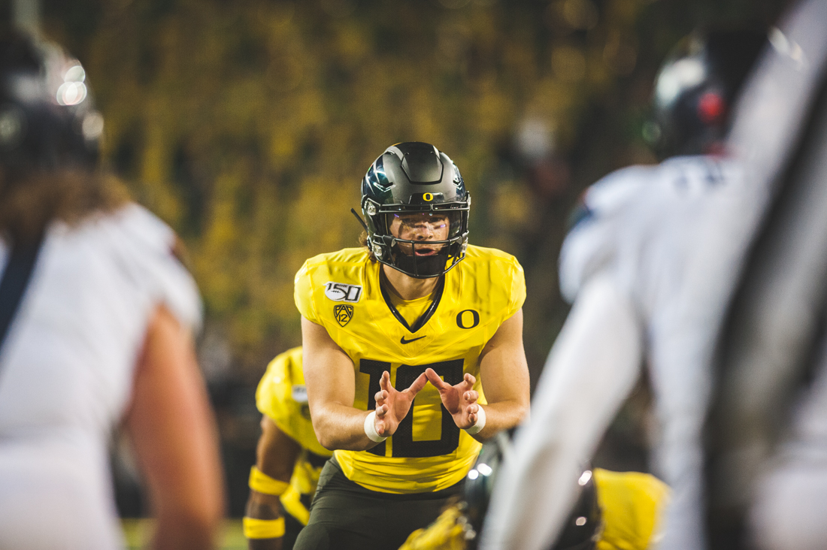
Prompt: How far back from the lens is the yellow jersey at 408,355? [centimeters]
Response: 211.5 centimeters

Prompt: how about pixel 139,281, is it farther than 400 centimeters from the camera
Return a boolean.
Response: False

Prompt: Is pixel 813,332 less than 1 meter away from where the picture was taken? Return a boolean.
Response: False

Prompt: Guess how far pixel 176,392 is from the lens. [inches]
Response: 83.5 inches

